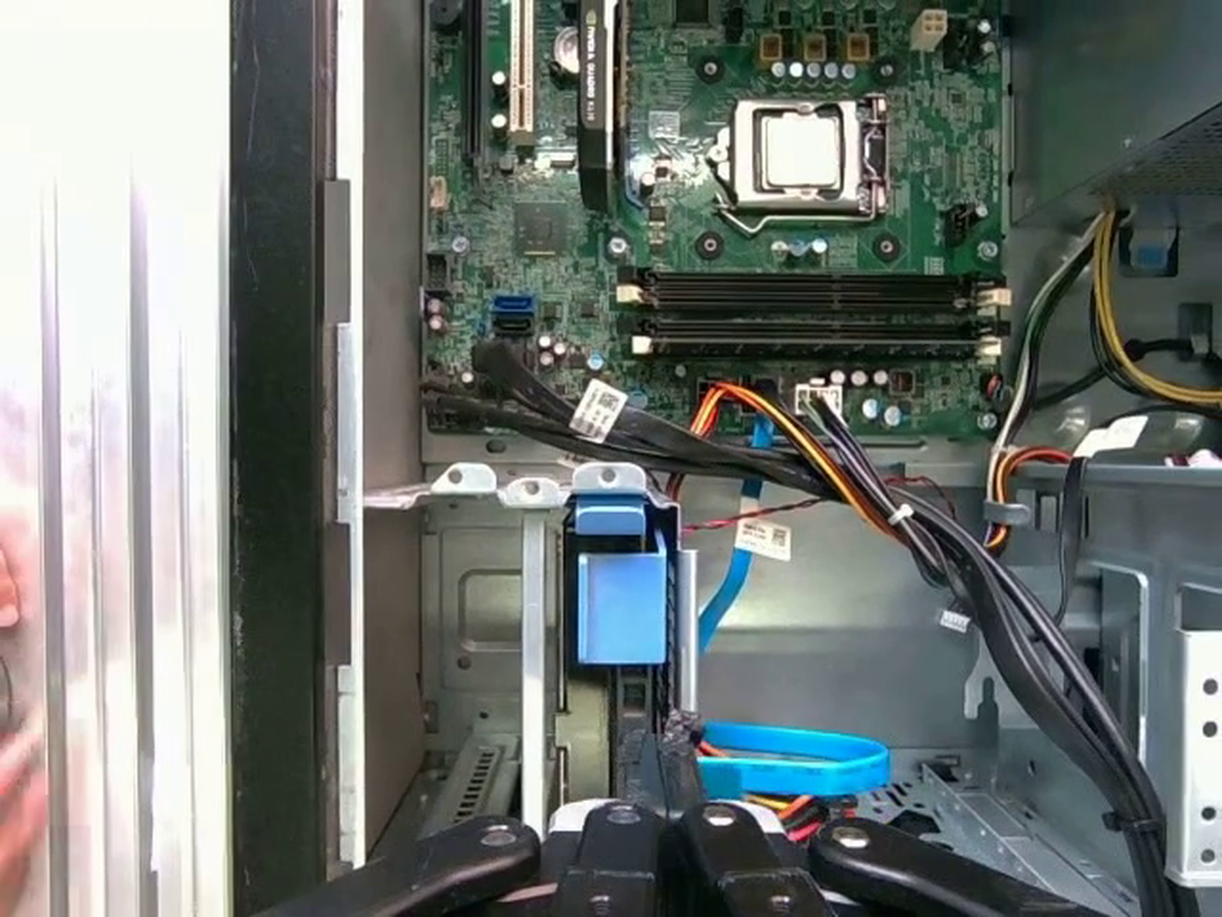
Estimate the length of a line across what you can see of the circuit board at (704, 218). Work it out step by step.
Physical span ≈ 24.2 cm
Endpoints: (428, 218), (1001, 218)
Span in pixels = 1001 − 428 = 573 px
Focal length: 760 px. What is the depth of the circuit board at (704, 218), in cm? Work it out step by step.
Depth = focal length × physical span ÷ span in pixels = 760 × 24.2 ÷ 573 = 32.1 cm
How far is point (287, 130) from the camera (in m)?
0.160
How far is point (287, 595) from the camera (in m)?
0.161
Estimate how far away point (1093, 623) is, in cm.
32.2
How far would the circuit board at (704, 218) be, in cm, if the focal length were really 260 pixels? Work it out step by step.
Depth = focal length × physical span ÷ span in pixels = 260 × 24.2 ÷ 573 = 11.0 cm
